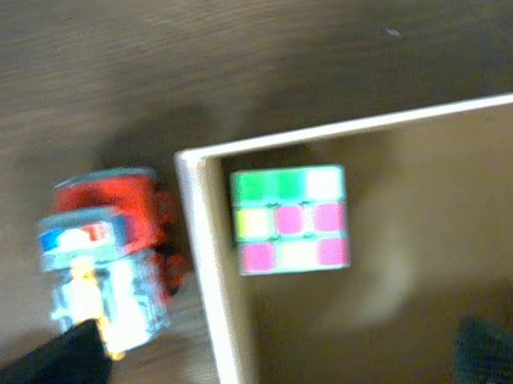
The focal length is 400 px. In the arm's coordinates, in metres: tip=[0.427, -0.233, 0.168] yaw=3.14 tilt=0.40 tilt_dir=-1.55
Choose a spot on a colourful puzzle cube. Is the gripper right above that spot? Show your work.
Colourful puzzle cube: pixel (288, 199)
Going straight down, the gripper lands at: (286, 248)
Offset right in the picture ≈ 0.001 m
Offset up in the picture ≈ 0.026 m
Picture right, in the arm's axes = (cos(yaw), sin(yaw)) = (cos(3.14), sin(3.14)) = (-1.000, 0.002)
Picture up, in the arm's axes = (-sin(yaw), cos(yaw)) = (-0.002, -1.000)
Move = offset right · picture right + offset up · picture up = 0.001 · (-1.000, 0.002) + 0.026 · (-0.002, -1.000) = (-0.001, -0.026) m
Target = tip + move = (0.427, -0.233) + (-0.001, -0.026) = (0.426, -0.259) m
Distance to move = √((-0.001)² + (-0.026)²) = 0.026 m
Lined up (within 0.02 m)? 0.026 ≥ 0.02, so no
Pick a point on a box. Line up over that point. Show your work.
Box: pixel (491, 204)
Going straight down, the gripper lands at: (286, 248)
Offset right in the picture ≈ 0.138 m
Offset up in the picture ≈ 0.020 m
Picture right, in the arm's axes = (cos(yaw), sin(yaw)) = (cos(3.14), sin(3.14)) = (-1.000, 0.002)
Picture up, in the arm's axes = (-sin(yaw), cos(yaw)) = (-0.002, -1.000)
Move = offset right · picture right + offset up · picture up = 0.138 · (-1.000, 0.002) + 0.020 · (-0.002, -1.000) = (-0.138, -0.020) m
Target = tip + move = (0.427, -0.233) + (-0.138, -0.020) = (0.289, -0.253) m
Distance to move = √((-0.138)² + (-0.020)²) = 0.139 m
Lined up before the move (within 0.02 m)? 0.139 ≥ 0.02, so no
